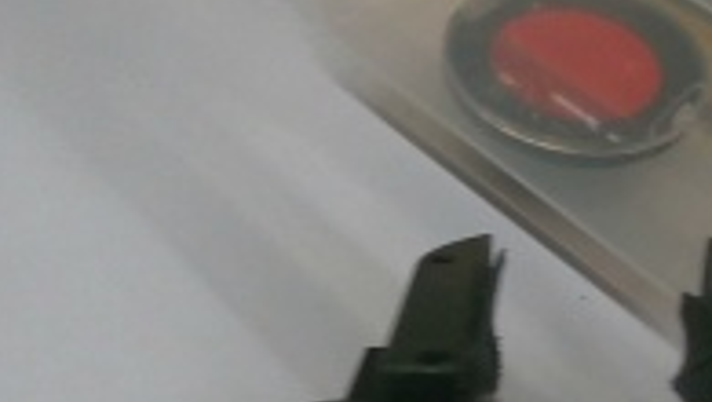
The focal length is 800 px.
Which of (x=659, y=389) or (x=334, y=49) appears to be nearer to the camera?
(x=659, y=389)

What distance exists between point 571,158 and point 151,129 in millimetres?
112

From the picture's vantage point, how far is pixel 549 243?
18.8 cm

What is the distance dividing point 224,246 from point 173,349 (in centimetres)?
2.8

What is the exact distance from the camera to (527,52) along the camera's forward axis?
0.142 metres

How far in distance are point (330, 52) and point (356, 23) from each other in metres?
0.050

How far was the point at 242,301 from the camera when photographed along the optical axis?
0.578 ft

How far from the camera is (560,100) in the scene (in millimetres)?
141

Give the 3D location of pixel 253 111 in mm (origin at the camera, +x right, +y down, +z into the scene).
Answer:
(-25, -23, 218)

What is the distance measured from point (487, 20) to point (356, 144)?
70 millimetres

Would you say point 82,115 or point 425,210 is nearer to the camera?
point 425,210

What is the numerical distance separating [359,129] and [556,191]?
2.78 inches

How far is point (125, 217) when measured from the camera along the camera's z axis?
19.3 cm

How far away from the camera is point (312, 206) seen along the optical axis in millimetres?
195

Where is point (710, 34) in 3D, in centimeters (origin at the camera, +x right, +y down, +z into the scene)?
(5.0, -2.4, 10.8)

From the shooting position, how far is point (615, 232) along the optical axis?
0.148 meters

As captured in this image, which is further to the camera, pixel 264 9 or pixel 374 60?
pixel 264 9

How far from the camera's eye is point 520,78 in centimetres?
14.7

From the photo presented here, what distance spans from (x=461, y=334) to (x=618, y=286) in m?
0.110

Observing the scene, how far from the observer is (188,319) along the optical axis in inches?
6.82

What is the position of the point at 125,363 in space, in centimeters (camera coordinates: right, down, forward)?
(-4.4, 3.2, 16.7)

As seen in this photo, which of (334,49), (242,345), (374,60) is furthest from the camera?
(334,49)

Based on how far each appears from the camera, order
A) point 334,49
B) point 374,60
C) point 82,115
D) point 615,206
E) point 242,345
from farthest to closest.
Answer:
point 334,49
point 82,115
point 374,60
point 242,345
point 615,206
